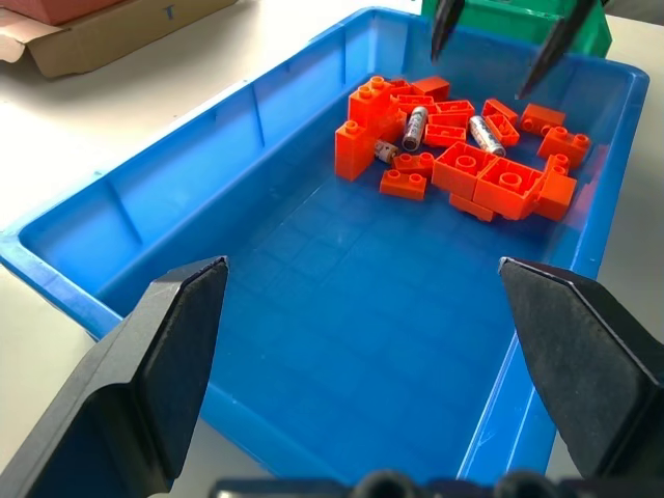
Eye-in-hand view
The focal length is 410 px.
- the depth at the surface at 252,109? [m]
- The depth of the surface at 252,109 is 0.26 m.
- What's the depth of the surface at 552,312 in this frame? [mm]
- From where the picture was taken, the surface at 552,312 is about 81 mm away.
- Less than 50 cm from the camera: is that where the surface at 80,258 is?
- yes
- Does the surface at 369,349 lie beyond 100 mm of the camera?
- yes
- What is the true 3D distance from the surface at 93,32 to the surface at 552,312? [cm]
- The distance of the surface at 93,32 from the surface at 552,312 is about 43 cm.
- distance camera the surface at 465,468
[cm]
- In camera coordinates, the surface at 465,468 has a depth of 16 cm.
